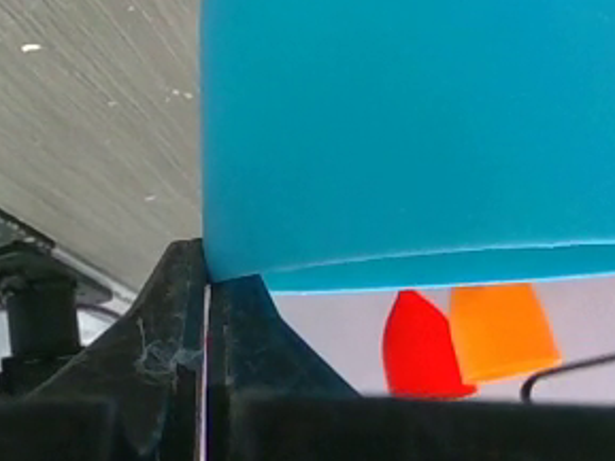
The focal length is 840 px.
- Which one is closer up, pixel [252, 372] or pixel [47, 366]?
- pixel [252, 372]
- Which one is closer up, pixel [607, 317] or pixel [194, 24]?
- pixel [194, 24]
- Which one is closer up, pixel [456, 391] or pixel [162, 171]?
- pixel [162, 171]
